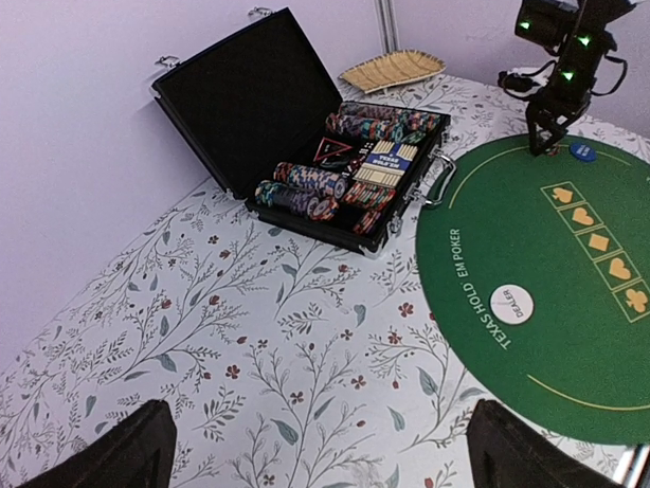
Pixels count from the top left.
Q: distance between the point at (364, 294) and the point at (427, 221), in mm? That's roughly 129 millimeters.
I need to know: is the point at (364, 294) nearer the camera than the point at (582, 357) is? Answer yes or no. no
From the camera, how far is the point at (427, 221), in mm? I'd estimate 444 millimeters.
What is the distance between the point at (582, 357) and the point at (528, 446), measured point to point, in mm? It comes to 312 millimeters.
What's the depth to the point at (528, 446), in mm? Roughly 64 millimeters.
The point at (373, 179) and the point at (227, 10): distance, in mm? approx 376 millimeters
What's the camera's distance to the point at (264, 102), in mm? Around 516 millimeters.
